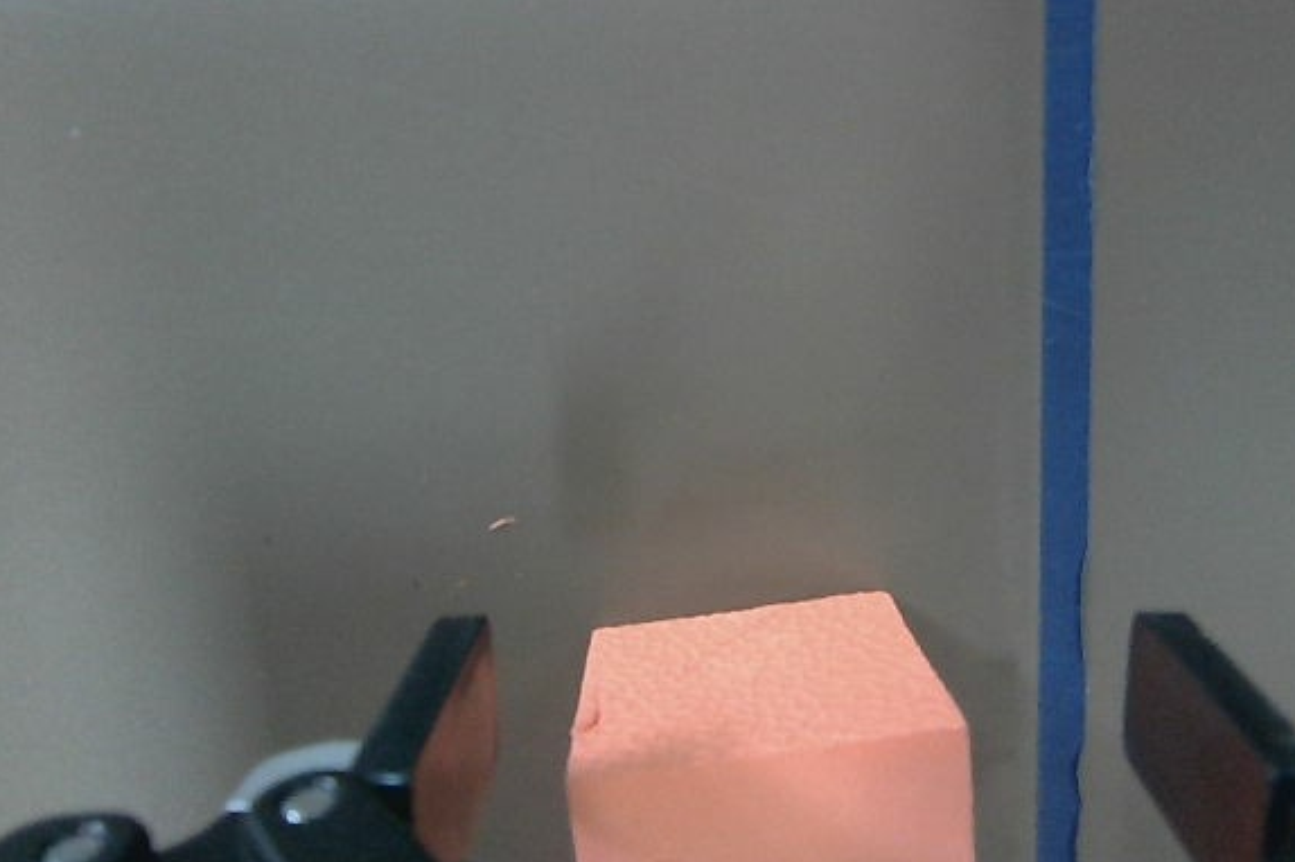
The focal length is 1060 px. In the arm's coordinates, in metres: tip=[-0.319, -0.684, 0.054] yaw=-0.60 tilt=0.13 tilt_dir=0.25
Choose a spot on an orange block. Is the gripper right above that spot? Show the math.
Orange block: at (770, 777)
Spot straight below the gripper: (774, 556)
Gap right in the image ~ -0.006 m
Gap up in the image ~ -0.016 m
Image right, in the arm's axes = (cos(yaw), sin(yaw)) = (cos(-0.60), sin(-0.60)) = (0.825, -0.565)
Image up, in the arm's axes = (-sin(yaw), cos(yaw)) = (0.565, 0.825)
Move = gap right * image right + gap up * image up = -0.006 * (0.825, -0.565) + (-0.016) * (0.565, 0.825) = (-0.014, -0.010) m
New position = tip + move = (-0.319, -0.684) + (-0.014, -0.010) = (-0.333, -0.694) m
Length of the move = sqrt((-0.014)**2 + (-0.010)**2) = 0.017 m
Lined up (within 0.02 m)? 0.017 < 0.02, so yes
